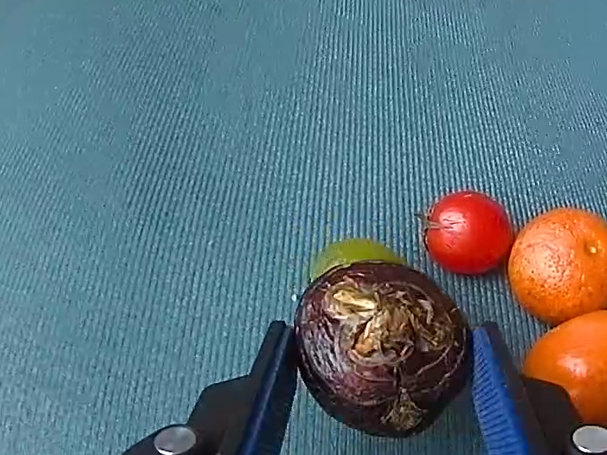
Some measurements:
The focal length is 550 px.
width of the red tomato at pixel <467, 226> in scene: 1.1in
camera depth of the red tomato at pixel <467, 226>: 6.7in
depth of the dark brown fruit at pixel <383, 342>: 4.3in
